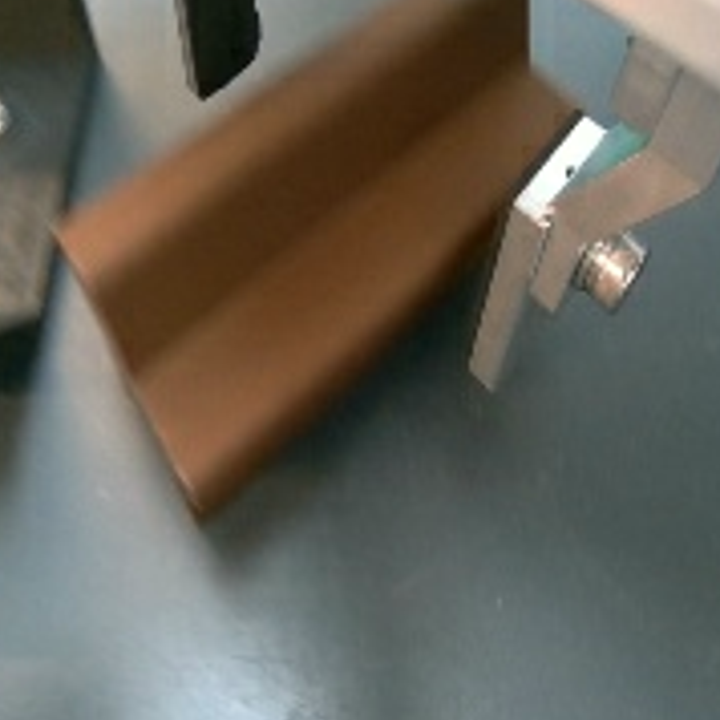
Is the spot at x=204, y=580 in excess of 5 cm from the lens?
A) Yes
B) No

A) Yes

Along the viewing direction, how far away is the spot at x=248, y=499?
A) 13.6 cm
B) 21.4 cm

A) 13.6 cm

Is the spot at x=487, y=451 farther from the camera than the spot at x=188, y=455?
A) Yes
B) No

A) Yes

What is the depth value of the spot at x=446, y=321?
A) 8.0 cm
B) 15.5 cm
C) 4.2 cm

B) 15.5 cm

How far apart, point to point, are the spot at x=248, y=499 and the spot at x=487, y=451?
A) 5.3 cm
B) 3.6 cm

A) 5.3 cm

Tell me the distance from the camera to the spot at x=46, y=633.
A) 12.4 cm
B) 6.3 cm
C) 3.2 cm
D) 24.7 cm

A) 12.4 cm

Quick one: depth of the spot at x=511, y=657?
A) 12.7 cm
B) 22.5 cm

A) 12.7 cm

